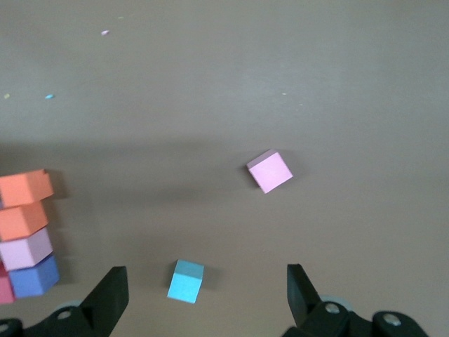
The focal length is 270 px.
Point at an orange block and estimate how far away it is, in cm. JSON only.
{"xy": [22, 189], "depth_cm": 52.7}
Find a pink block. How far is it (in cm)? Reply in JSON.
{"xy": [22, 253], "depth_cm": 54.8}
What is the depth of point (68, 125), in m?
0.564
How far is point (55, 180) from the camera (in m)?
0.586
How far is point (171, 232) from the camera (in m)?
0.609
